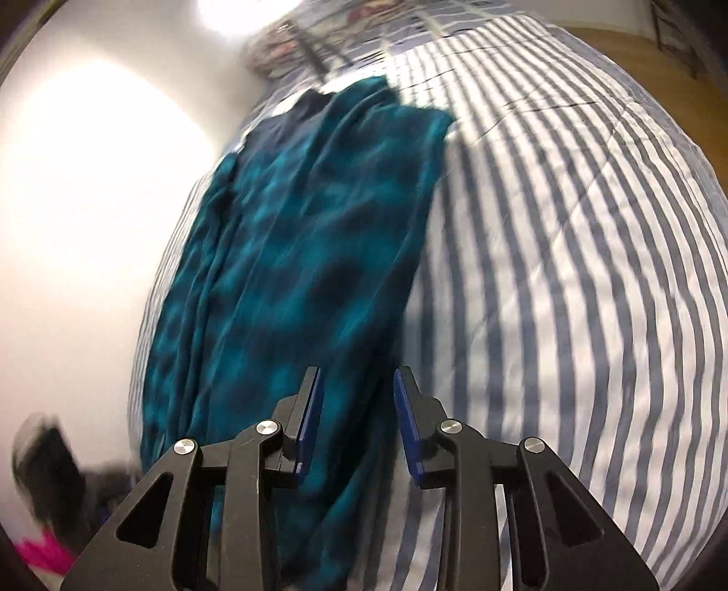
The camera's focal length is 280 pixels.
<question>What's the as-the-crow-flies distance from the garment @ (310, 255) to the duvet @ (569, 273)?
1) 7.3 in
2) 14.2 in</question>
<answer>1) 7.3 in</answer>
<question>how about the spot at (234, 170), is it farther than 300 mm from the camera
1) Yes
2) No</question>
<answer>1) Yes</answer>
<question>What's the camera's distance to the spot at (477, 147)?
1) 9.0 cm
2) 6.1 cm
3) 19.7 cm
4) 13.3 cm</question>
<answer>3) 19.7 cm</answer>
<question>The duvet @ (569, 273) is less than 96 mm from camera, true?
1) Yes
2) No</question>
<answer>2) No</answer>
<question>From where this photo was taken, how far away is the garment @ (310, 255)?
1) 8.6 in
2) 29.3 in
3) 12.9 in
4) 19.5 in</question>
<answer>1) 8.6 in</answer>
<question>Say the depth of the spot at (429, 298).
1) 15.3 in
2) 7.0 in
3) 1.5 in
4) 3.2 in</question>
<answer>2) 7.0 in</answer>
